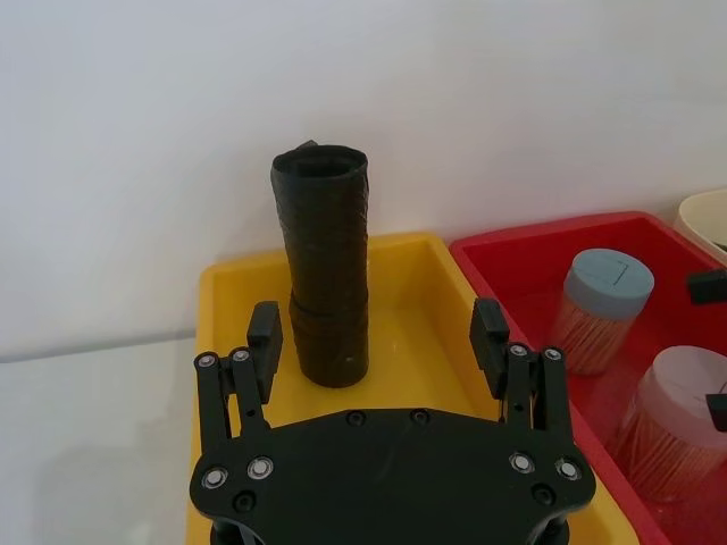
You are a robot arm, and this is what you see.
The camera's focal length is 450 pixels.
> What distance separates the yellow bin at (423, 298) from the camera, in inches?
15.2 inches
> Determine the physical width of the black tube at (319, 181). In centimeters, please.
4.5 centimeters
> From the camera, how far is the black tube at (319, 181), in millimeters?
221 millimeters
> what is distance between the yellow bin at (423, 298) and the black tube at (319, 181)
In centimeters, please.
19.3 centimeters
